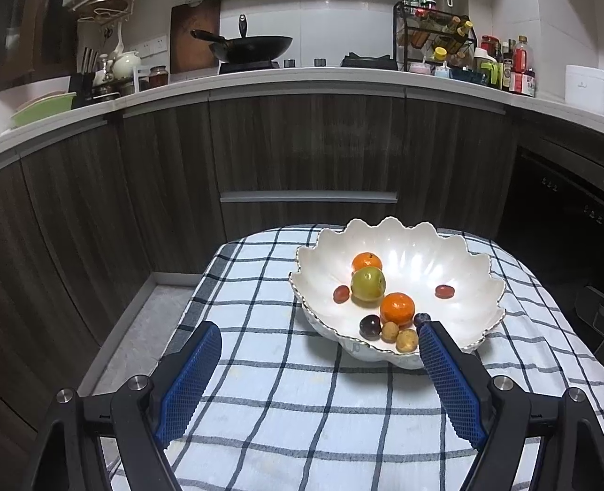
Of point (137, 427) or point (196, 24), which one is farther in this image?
point (196, 24)

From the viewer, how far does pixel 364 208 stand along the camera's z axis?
0.915m

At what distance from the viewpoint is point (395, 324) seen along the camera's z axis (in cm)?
32.1

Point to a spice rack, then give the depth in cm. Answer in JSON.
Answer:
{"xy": [436, 37], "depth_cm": 89.2}

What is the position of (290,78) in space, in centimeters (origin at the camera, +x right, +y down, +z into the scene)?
(-3.8, -46.3, 70.3)

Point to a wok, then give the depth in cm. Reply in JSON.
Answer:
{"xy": [248, 45], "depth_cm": 82.6}

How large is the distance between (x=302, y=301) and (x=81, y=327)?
2.625 feet

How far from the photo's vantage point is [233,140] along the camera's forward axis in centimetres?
83.1

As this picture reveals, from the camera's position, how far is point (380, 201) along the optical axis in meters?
0.896

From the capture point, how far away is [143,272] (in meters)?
1.067

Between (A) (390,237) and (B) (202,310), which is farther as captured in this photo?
(A) (390,237)

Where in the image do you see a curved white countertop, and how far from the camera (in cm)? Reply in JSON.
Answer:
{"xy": [304, 79], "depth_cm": 70.3}

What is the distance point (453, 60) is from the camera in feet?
2.885

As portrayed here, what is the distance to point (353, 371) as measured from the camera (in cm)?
29.9

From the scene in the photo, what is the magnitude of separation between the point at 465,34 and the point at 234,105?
993 mm

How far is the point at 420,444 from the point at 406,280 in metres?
0.260

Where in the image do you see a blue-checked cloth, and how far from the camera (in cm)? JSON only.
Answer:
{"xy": [324, 421], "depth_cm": 24.5}

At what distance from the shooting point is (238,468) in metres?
0.199

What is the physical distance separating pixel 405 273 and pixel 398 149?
0.516 metres

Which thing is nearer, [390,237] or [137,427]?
[137,427]

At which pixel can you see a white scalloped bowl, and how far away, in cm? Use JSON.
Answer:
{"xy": [464, 265], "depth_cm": 38.5}

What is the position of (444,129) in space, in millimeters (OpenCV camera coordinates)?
(431, -357, 753)

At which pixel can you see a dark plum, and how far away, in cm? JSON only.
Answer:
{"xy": [370, 327], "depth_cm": 32.3}
